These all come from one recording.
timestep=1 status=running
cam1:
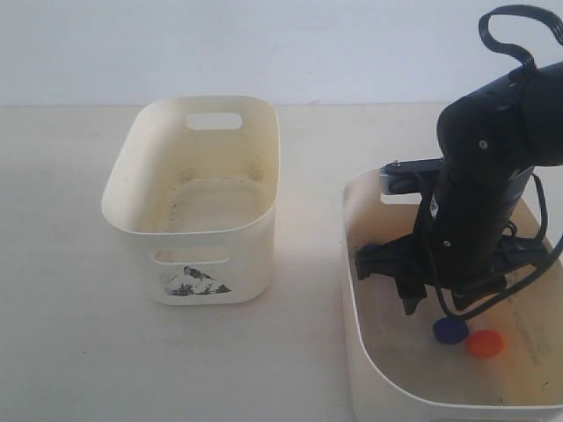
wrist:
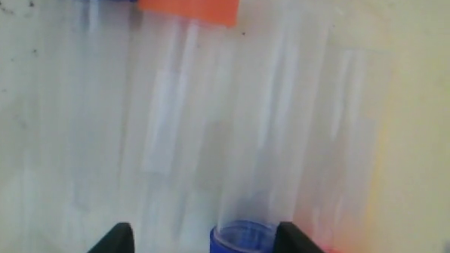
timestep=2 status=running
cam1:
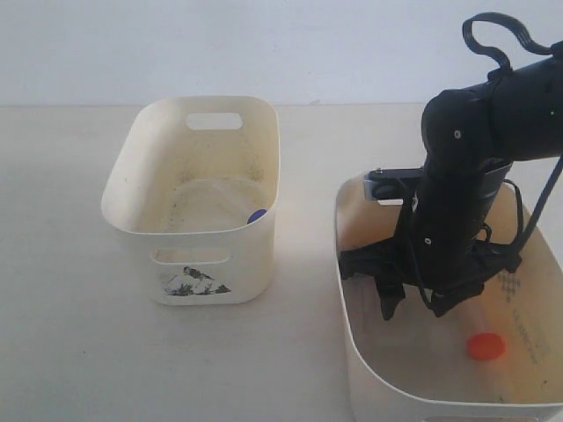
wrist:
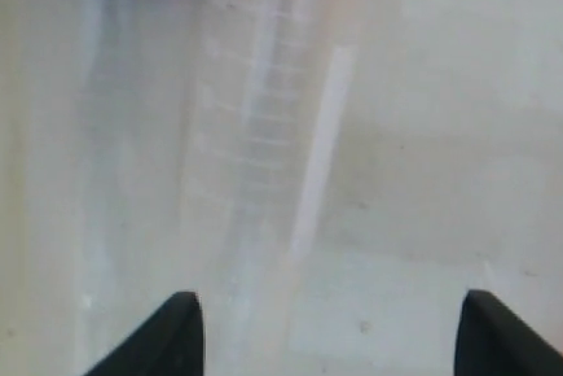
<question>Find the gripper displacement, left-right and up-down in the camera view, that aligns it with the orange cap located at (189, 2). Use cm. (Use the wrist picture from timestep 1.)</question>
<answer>Getting the TCP in line with the orange cap located at (189, 2) takes 0.5 centimeters to the left and 7.5 centimeters up.</answer>
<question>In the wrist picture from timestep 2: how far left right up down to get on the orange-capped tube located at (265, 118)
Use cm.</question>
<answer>The gripper is lined up with the orange-capped tube located at (265, 118) once it moves 1.4 centimeters to the left and 3.4 centimeters up.</answer>
